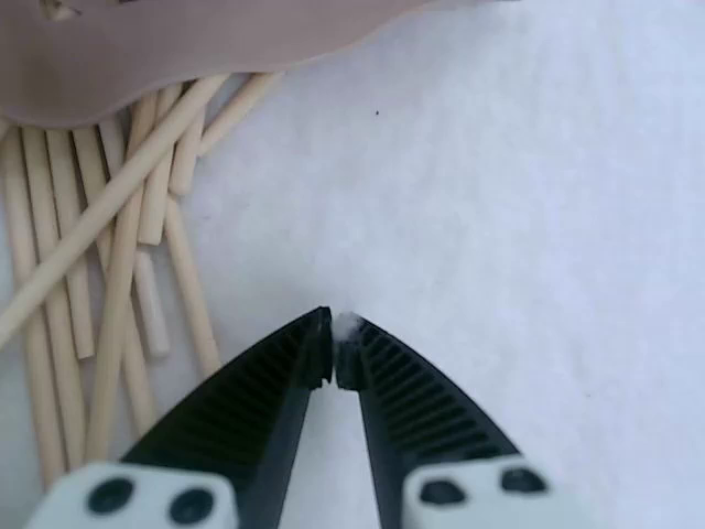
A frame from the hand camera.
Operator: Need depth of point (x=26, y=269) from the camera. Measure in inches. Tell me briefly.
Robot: Point (x=26, y=269) sits 5.2 in from the camera.
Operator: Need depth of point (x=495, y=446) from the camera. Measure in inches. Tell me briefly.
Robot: Point (x=495, y=446) sits 3.5 in from the camera.
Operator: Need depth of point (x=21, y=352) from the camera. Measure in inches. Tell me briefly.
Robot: Point (x=21, y=352) sits 5.2 in from the camera.
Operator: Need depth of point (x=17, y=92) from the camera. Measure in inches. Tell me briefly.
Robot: Point (x=17, y=92) sits 5.3 in from the camera.
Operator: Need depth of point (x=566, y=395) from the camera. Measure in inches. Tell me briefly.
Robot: Point (x=566, y=395) sits 5.7 in from the camera.
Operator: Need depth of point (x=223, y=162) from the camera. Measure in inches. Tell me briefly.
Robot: Point (x=223, y=162) sits 5.6 in from the camera.
